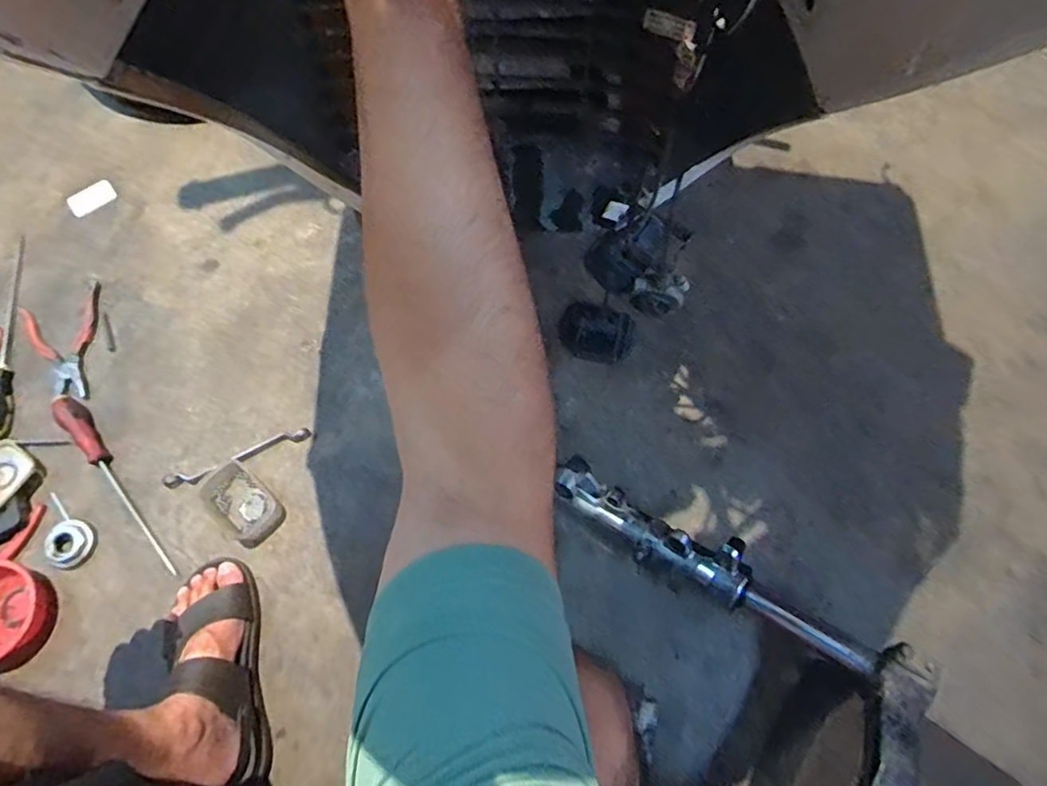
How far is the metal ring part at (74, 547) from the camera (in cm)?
76.9
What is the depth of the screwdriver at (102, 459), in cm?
78.4
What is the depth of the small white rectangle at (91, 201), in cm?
98.3
